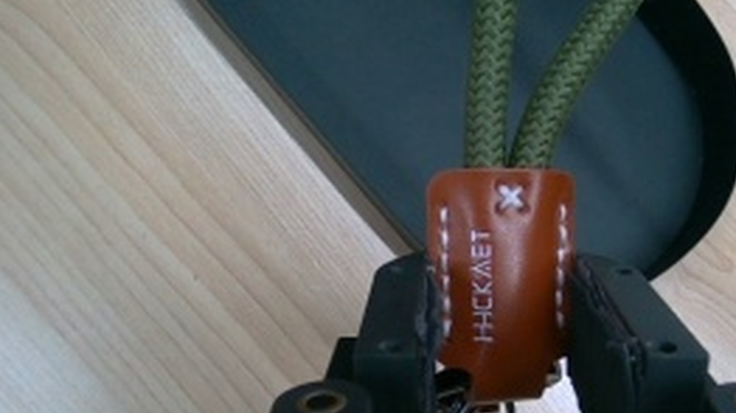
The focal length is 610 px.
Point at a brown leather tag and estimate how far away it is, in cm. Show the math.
Location: (498, 209)
Edge pixels: (501, 169), (501, 400)
Size in pixels = 400 − 169 = 231 px
Real size ≈ 3.6 cm
Depth = focal length × real size / size in pixels = 610 × 3.6 / 231 = 9.5 cm
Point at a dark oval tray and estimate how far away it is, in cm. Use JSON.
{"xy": [341, 7], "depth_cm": 26.4}
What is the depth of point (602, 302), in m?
0.088
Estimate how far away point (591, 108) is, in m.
0.270
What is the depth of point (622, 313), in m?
0.083
